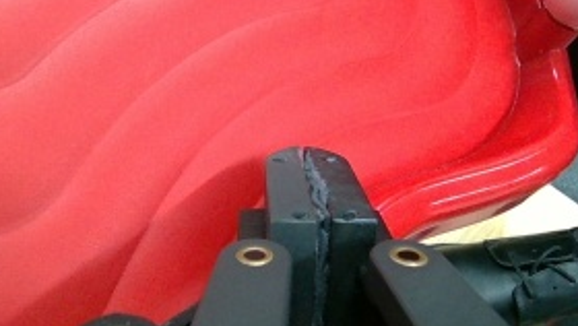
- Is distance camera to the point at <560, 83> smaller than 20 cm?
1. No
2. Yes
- 2
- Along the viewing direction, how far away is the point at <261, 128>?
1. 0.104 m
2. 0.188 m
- 1
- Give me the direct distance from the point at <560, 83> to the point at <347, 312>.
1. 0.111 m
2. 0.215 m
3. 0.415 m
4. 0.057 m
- 1
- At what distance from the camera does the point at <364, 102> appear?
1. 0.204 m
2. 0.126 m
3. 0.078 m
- 2
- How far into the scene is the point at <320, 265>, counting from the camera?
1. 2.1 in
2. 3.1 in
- 2
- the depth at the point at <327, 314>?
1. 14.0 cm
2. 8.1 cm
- 2
